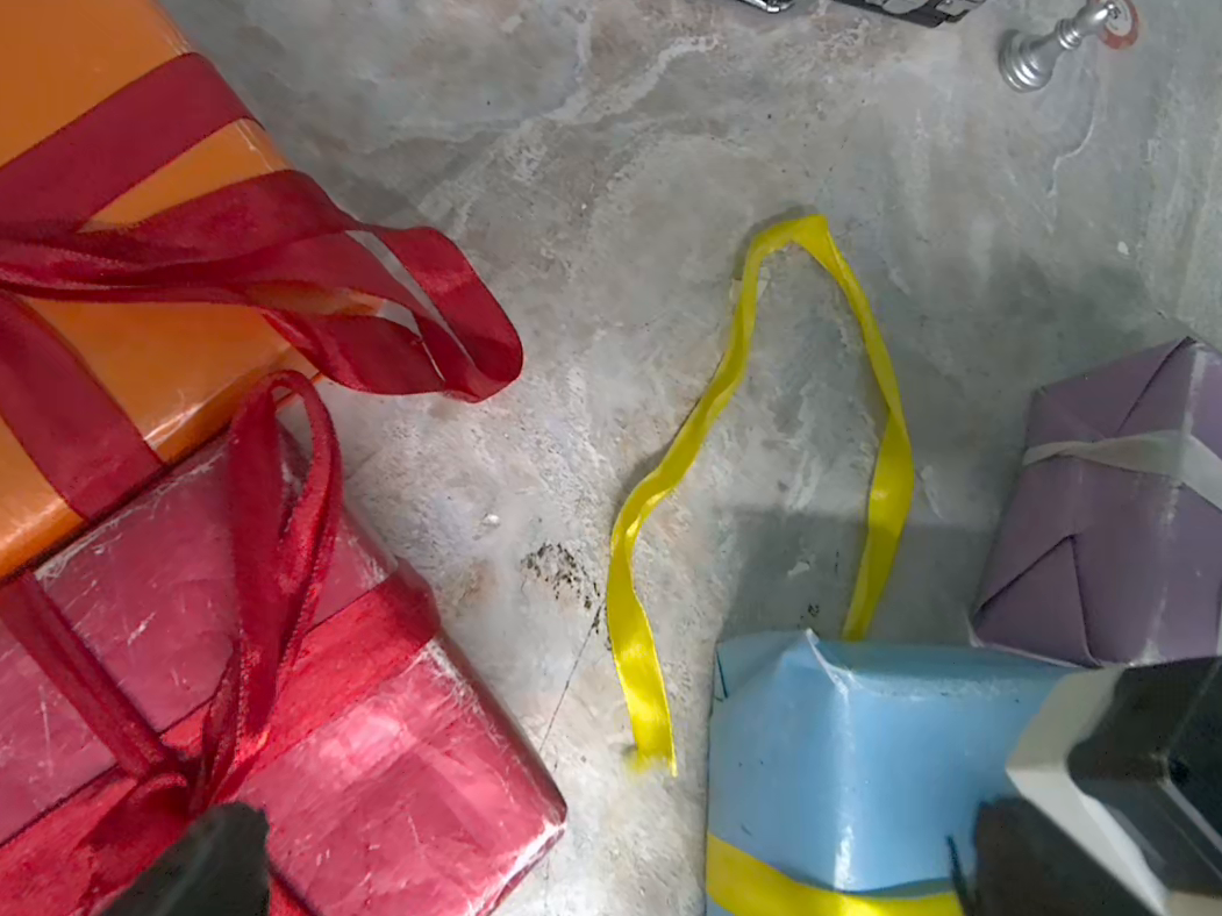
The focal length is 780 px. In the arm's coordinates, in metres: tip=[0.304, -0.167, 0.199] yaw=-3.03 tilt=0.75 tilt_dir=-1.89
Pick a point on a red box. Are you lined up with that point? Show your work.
Red box: at (412, 802)
Spot straight below the gripper: (452, 684)
Offset right in the picture ≈ -0.008 m
Offset up in the picture ≈ -0.026 m
Picture right, in the arm's axes = (cos(yaw), sin(yaw)) = (cos(-3.03), sin(-3.03)) = (-0.994, -0.111)
Picture up, in the arm's axes = (-sin(yaw), cos(yaw)) = (0.111, -0.994)
Move = offset right × picture right + offset up × picture up = -0.008 × (-0.994, -0.111) + (-0.026) × (0.111, -0.994) = (0.005, 0.027) m
New position = tip + move = (0.304, -0.167) + (0.005, 0.027) = (0.309, -0.140) m
Distance to move = √(0.005² + 0.027²) = 0.027 m
Lined up (within 0.02 m)? 0.027 ≥ 0.02, so no
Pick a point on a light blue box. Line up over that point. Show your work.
Light blue box: at (860, 739)
Spot straight below the gripper: (452, 684)
Offset right in the picture ≈ 0.126 m
Offset up in the picture ≈ -0.022 m
Picture right, in the arm's axes = (cos(yaw), sin(yaw)) = (cos(-3.03), sin(-3.03)) = (-0.994, -0.111)
Picture up, in the arm's axes = (-sin(yaw), cos(yaw)) = (0.111, -0.994)
Move = offset right × picture right + offset up × picture up = 0.126 × (-0.994, -0.111) + (-0.022) × (0.111, -0.994) = (-0.128, 0.008) m
New position = tip + move = (0.304, -0.167) + (-0.128, 0.008) = (0.176, -0.159) m
Distance to move = √((-0.128)² + 0.008²) = 0.128 m
Lined up before the move (within 0.02 m)? 0.128 ≥ 0.02, so no
